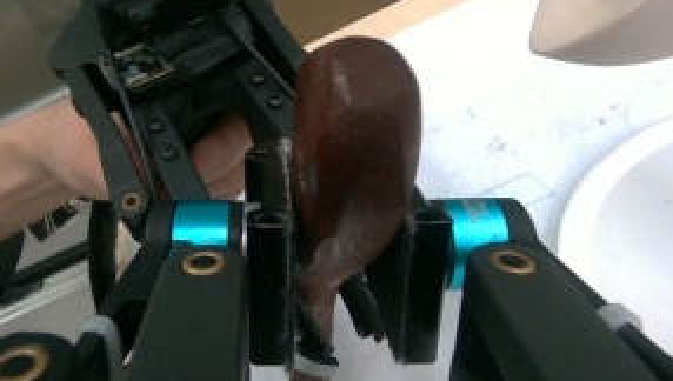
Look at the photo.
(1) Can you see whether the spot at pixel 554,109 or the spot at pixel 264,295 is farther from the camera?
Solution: spot at pixel 554,109
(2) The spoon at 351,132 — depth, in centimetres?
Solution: 7.3
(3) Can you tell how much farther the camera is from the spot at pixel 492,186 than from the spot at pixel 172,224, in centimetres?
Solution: 21.0
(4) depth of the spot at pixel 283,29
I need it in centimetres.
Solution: 17.4
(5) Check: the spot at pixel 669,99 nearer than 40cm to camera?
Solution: Yep
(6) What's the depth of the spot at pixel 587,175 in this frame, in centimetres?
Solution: 26.3
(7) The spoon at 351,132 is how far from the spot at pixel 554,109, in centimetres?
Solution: 28.1
